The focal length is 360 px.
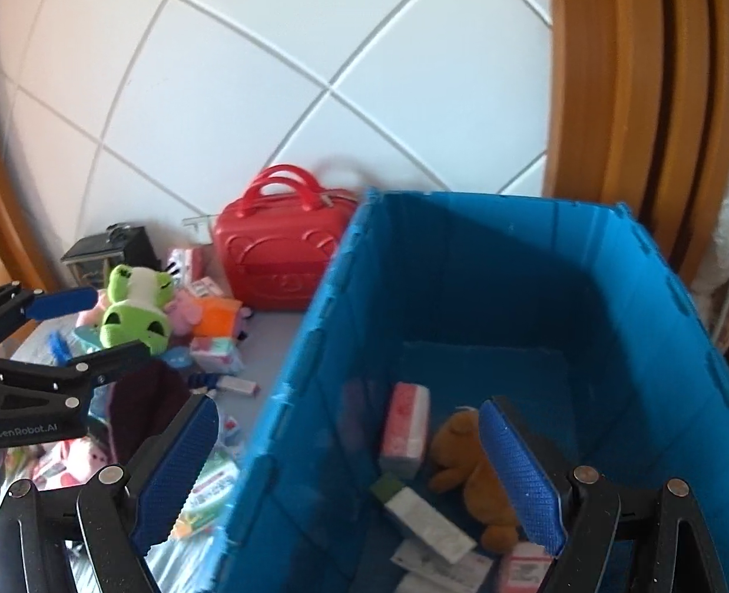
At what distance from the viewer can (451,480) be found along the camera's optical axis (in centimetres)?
40.6

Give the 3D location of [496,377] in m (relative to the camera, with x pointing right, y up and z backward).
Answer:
(0.217, -0.133, -0.560)

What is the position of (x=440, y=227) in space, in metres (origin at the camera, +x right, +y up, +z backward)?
(0.111, 0.101, -0.517)

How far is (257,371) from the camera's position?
631 millimetres

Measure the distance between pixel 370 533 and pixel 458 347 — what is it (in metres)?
0.343

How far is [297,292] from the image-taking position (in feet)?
2.208

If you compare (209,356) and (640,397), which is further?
(209,356)

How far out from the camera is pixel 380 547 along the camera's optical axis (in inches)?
14.58

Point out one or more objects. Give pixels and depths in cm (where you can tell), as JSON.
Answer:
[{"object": "pink pack", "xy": [404, 422]}, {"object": "pink label card", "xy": [521, 570]}, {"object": "brown teddy bear", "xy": [480, 475]}, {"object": "white box", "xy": [430, 523]}, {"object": "blue crate", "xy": [474, 225], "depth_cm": 50.7}]

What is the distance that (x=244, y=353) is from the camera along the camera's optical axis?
663 mm

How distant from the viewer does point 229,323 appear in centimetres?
61.8

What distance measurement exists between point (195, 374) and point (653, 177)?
99.0 centimetres

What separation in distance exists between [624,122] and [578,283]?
1.066ft

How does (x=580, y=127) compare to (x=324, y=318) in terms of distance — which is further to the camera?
(x=580, y=127)

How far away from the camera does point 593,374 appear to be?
46.8 centimetres

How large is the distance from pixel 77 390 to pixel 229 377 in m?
0.435

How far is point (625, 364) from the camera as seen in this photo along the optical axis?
391 millimetres
